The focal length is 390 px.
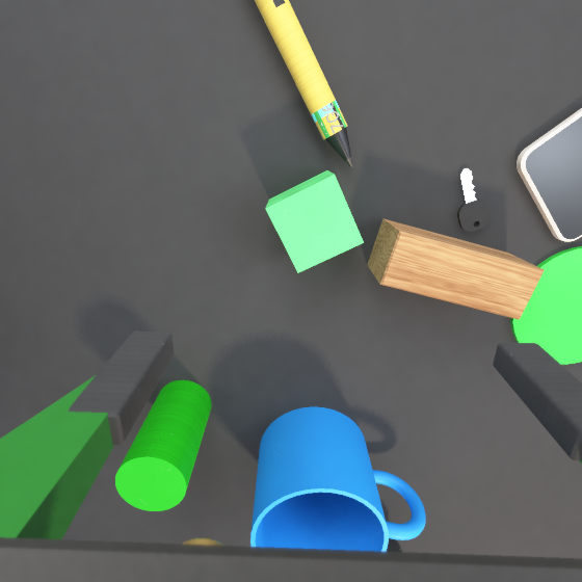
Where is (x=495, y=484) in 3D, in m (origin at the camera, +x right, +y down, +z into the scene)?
(0.179, 0.170, 0.344)

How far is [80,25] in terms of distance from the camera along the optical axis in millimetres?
226

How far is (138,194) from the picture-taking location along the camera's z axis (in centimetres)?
25.8

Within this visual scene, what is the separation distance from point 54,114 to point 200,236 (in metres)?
0.113

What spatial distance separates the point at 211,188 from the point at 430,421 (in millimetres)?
249

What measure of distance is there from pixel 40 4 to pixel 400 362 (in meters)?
0.324

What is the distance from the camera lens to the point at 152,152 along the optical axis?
249 mm

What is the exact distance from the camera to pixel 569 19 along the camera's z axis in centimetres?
22.5

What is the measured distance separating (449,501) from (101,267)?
351 mm

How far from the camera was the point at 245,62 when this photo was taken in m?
0.232

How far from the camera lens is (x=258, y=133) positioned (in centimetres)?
24.5

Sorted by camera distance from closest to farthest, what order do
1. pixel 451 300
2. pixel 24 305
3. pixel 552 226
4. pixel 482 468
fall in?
pixel 451 300
pixel 552 226
pixel 24 305
pixel 482 468

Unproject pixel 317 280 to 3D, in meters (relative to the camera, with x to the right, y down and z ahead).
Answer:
(0.019, -0.008, 0.279)

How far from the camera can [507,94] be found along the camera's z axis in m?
0.238

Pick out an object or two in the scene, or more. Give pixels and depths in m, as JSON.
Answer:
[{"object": "cylinder", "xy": [165, 448], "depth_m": 0.239}, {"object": "key", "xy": [472, 206], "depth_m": 0.258}, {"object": "mug", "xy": [323, 466], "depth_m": 0.257}, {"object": "coaster", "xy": [555, 309], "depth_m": 0.282}, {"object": "marker", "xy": [307, 74], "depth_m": 0.220}, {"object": "cube", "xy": [314, 221], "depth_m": 0.222}]

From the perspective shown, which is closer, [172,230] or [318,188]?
[318,188]

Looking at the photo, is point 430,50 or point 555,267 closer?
point 430,50

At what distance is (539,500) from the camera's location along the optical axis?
0.350 m
